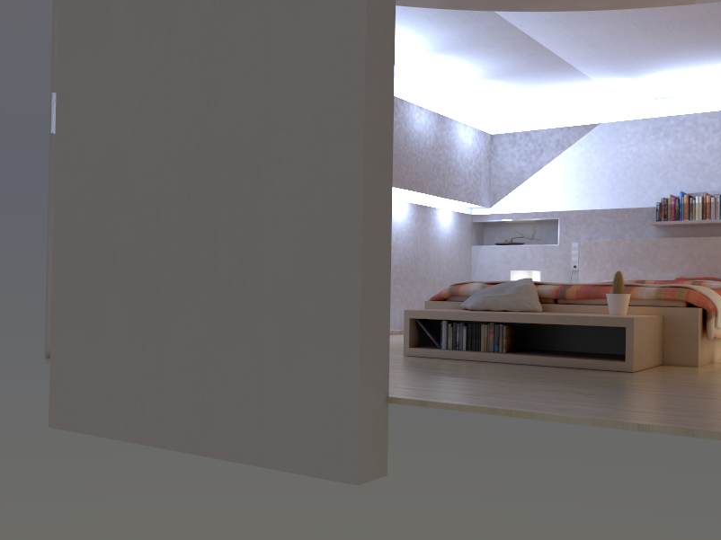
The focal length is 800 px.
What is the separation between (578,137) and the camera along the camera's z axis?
8.42m

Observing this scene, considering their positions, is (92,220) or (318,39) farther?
(92,220)

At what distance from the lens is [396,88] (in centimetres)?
731

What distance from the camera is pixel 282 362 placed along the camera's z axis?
332 cm

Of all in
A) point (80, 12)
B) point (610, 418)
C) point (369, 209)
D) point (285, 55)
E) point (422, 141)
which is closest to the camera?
point (610, 418)

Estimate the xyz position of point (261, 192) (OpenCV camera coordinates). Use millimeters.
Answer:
(-426, -331, 3421)

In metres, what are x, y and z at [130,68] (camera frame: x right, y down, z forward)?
(-1.13, -0.99, 3.93)

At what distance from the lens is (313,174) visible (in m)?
3.26

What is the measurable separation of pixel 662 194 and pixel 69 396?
605 centimetres

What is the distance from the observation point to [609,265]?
8.09 m

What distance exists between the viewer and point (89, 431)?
13.2 ft

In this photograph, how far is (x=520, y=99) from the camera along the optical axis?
26.4 feet

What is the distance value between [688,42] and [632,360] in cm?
302

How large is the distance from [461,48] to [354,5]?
3439mm

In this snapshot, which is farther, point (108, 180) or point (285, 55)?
point (108, 180)

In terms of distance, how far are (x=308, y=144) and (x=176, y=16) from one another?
105cm

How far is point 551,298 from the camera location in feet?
18.1

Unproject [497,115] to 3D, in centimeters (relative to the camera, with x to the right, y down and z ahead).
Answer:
(151, -170, 881)

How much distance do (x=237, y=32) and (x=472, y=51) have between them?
3.38 meters

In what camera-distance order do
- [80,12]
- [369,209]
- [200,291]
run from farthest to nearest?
[80,12]
[200,291]
[369,209]

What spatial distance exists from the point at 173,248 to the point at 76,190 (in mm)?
803

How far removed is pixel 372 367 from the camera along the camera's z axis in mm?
3179

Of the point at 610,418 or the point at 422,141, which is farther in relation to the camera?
the point at 422,141
